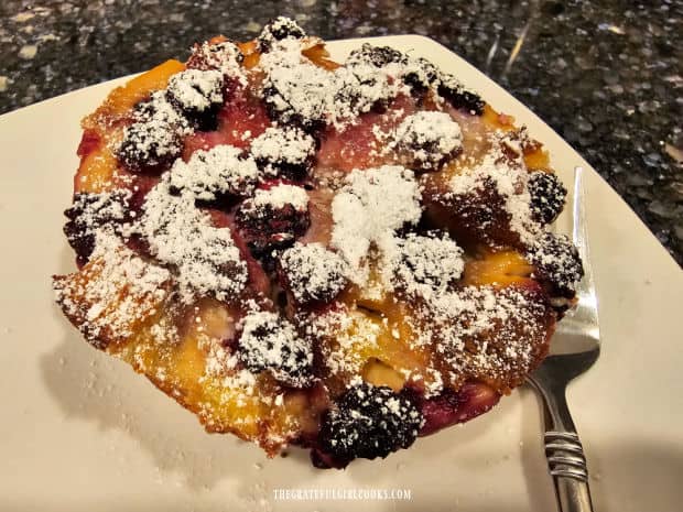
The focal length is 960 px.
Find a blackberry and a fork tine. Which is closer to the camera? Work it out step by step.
Blackberry: pixel (369, 423), depth ≈ 19.1 cm
Fork tine: pixel (585, 256), depth ≈ 25.0 cm
Comparison: 19.1 < 25.0
Closer to the camera: blackberry
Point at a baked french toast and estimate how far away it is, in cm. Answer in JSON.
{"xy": [317, 242], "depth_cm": 20.7}
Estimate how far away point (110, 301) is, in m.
0.198
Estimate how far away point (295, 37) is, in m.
0.240
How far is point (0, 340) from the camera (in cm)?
23.6
